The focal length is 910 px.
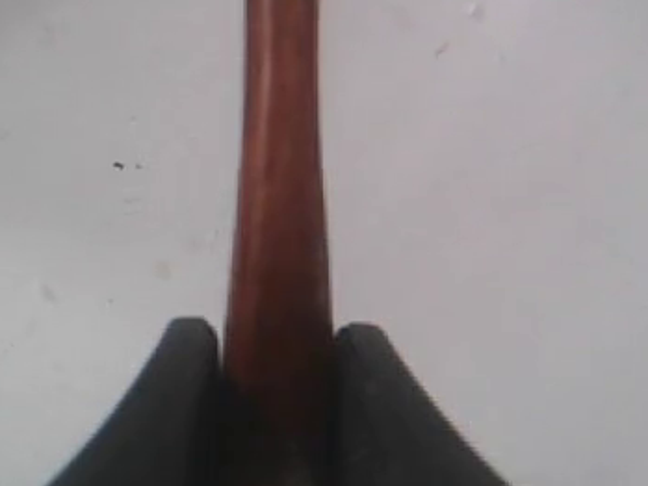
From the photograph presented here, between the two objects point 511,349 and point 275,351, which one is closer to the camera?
point 275,351

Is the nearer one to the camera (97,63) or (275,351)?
(275,351)

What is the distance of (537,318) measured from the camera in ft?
1.025

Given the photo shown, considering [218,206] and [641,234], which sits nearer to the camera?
[218,206]

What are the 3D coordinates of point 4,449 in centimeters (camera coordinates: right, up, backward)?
(-9.3, -6.0, -26.7)

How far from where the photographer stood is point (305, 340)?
11.2 cm

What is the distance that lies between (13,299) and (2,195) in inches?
1.19

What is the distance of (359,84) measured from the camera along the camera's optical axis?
10.59 inches

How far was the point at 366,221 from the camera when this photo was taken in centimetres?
28.3

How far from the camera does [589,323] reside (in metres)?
0.320

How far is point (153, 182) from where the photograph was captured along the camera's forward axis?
0.846 ft

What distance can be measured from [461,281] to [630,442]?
0.096 metres

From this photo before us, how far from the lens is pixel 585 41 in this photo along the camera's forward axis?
28.9cm

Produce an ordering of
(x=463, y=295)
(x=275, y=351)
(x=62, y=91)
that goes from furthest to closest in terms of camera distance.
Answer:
1. (x=463, y=295)
2. (x=62, y=91)
3. (x=275, y=351)

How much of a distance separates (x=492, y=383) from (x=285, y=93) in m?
0.224

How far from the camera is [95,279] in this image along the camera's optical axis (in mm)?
261

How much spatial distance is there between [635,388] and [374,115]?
0.468 feet

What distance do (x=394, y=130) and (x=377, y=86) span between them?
15 mm

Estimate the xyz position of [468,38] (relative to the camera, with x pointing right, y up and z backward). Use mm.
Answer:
(44, 62, -276)

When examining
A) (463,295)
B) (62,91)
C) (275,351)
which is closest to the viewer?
(275,351)

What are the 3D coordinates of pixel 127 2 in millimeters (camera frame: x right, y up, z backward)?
(-53, 65, -241)

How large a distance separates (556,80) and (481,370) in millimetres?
98

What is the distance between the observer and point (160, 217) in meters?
0.262
